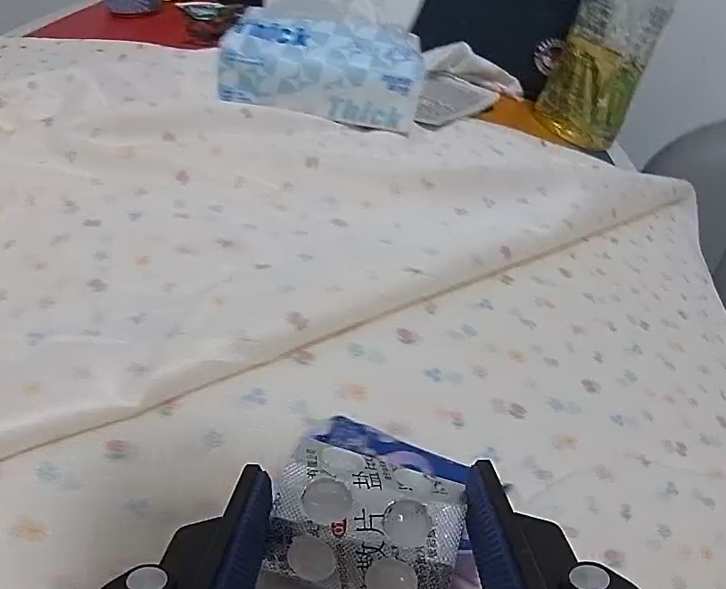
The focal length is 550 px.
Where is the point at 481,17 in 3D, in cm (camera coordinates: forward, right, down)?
(49.0, 11.6, -27.9)

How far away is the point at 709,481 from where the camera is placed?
203 millimetres

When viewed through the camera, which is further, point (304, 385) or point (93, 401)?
point (304, 385)

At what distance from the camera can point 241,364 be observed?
7.51 inches

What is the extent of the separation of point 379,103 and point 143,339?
229 millimetres

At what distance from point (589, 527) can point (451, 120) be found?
32.7cm

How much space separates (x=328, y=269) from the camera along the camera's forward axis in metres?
0.237

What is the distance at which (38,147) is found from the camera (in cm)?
24.3

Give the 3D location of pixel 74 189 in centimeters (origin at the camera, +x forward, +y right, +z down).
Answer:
(24.4, -14.3, -5.5)

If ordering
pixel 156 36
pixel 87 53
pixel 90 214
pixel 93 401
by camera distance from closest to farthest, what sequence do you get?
pixel 93 401 → pixel 90 214 → pixel 87 53 → pixel 156 36

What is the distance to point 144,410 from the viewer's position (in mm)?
168

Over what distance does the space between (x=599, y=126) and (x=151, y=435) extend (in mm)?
468

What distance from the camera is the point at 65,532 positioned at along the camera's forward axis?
0.431 feet

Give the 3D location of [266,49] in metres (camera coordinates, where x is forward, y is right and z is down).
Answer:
(0.325, -0.061, -0.158)

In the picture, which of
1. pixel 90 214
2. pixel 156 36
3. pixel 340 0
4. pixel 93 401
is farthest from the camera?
pixel 156 36

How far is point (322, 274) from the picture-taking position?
232mm

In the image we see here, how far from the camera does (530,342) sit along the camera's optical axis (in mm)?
243

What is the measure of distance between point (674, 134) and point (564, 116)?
0.547 meters

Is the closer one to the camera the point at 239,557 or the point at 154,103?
the point at 239,557

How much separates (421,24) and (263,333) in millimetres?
429

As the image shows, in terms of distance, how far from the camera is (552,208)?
0.312 metres

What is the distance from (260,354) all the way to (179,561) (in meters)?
0.118

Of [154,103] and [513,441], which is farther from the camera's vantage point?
[154,103]
